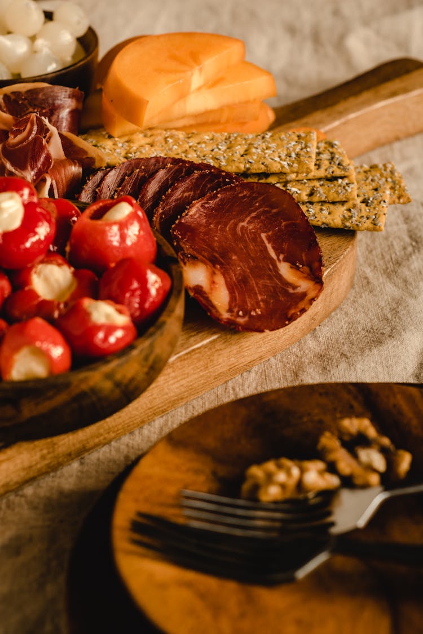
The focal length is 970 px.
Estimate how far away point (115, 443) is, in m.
0.351
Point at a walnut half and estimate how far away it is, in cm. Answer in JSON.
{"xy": [286, 479], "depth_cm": 29.8}
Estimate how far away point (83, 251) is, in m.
0.321
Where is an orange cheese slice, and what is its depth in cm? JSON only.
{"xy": [199, 101], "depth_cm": 46.5}
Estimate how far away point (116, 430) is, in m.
0.350
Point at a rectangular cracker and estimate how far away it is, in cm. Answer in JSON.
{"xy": [215, 148], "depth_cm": 43.0}
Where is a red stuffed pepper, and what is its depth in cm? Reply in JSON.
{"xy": [48, 288], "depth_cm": 31.4}
